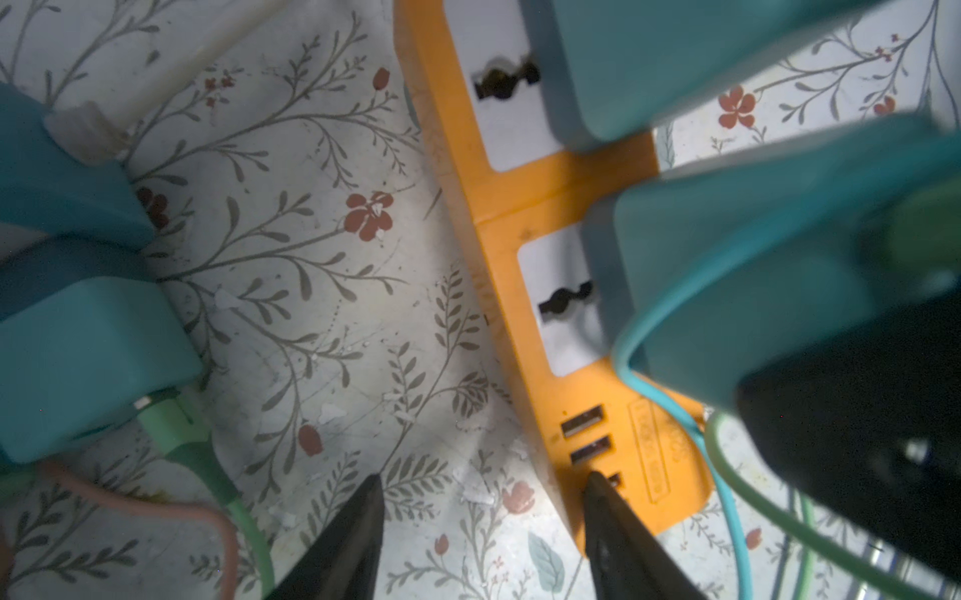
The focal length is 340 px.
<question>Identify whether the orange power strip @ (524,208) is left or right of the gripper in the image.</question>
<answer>right</answer>
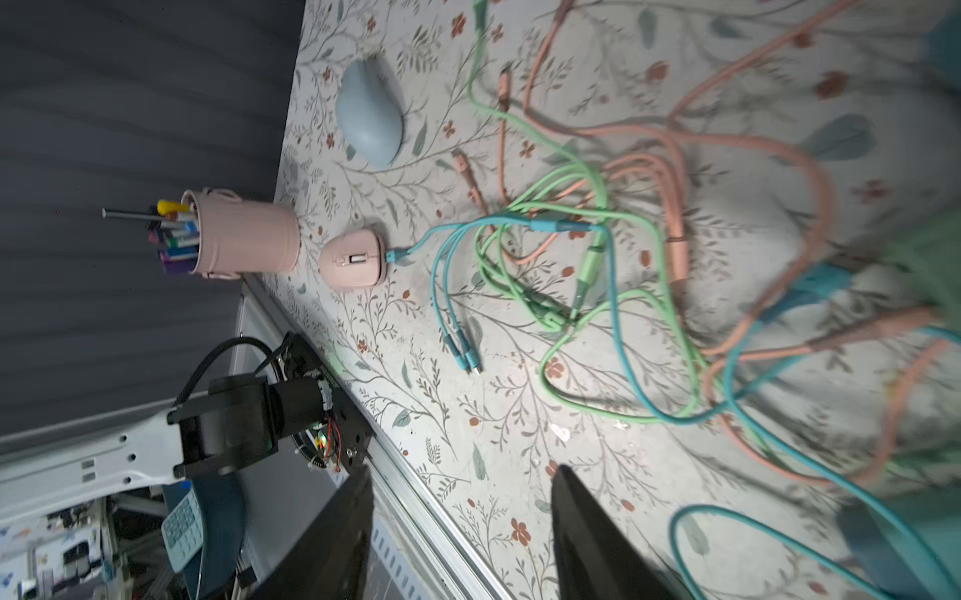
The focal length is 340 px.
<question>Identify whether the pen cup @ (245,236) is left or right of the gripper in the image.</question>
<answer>left</answer>
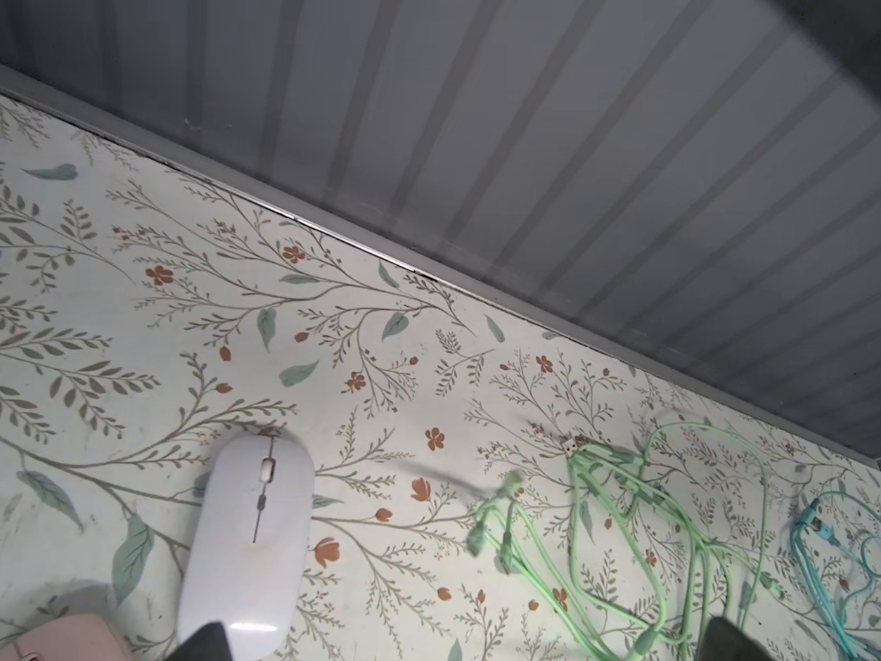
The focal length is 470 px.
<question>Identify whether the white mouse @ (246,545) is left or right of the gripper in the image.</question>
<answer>left</answer>
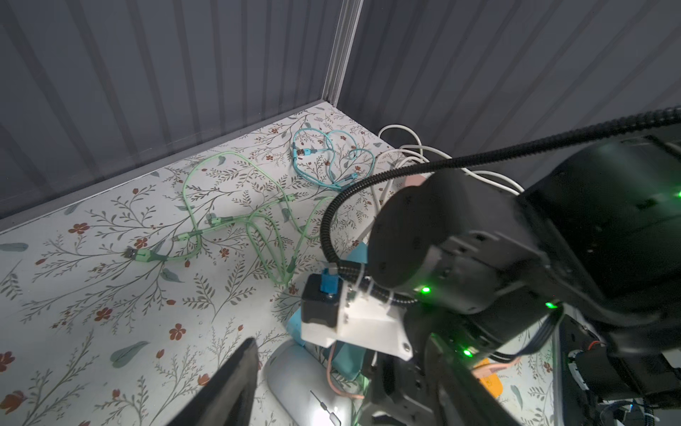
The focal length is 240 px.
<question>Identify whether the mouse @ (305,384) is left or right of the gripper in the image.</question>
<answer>left</answer>
